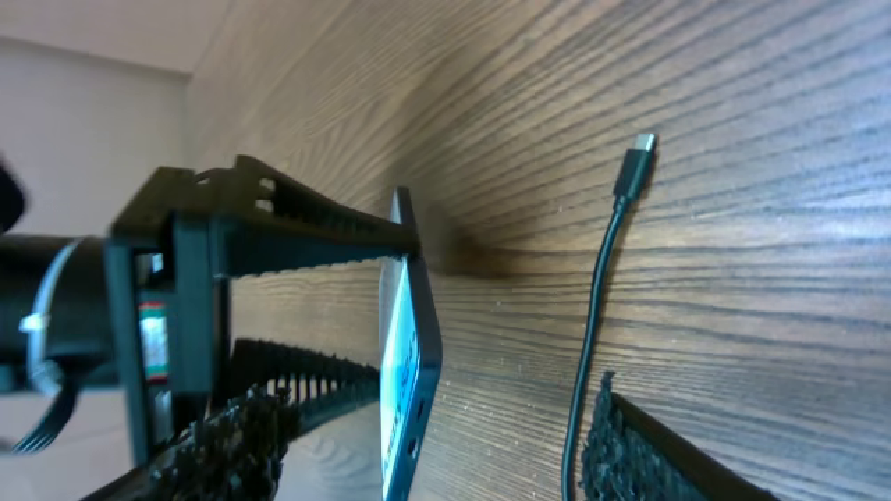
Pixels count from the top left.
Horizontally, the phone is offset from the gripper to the left.
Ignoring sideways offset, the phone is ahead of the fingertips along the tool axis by 3.4 cm.
